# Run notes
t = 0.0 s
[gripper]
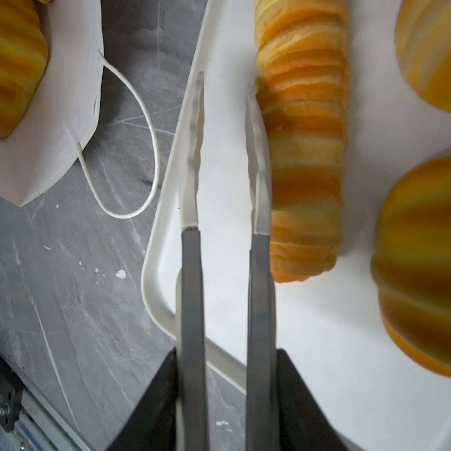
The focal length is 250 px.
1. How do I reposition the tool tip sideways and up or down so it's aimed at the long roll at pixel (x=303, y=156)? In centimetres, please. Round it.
right by 4, up by 6
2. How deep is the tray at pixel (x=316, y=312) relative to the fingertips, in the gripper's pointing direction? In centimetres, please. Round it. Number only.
6
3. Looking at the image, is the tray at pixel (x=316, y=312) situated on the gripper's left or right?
right
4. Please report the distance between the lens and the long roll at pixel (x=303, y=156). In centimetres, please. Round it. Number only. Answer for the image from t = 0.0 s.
13
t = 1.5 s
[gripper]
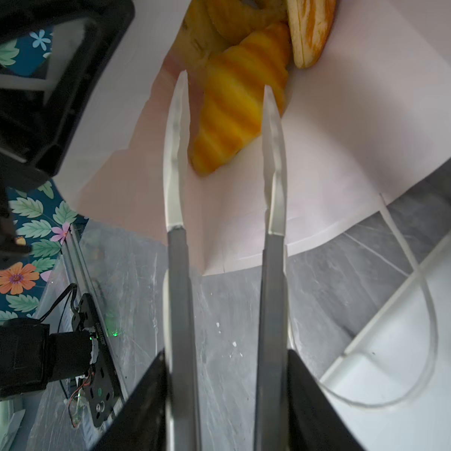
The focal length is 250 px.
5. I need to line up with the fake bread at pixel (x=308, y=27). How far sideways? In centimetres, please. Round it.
right by 6
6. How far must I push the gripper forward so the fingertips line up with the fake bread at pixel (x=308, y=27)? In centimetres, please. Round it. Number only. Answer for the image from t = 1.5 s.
17
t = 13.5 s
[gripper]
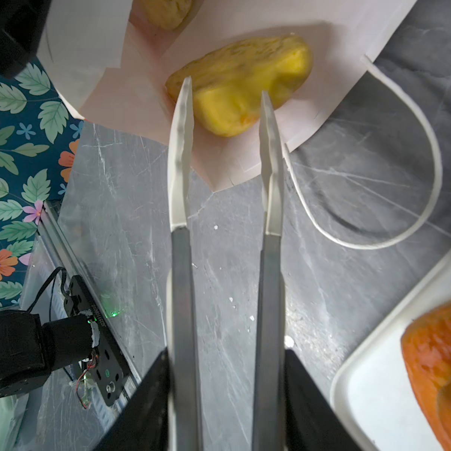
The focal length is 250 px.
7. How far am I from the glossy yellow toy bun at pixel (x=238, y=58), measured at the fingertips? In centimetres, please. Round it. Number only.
17
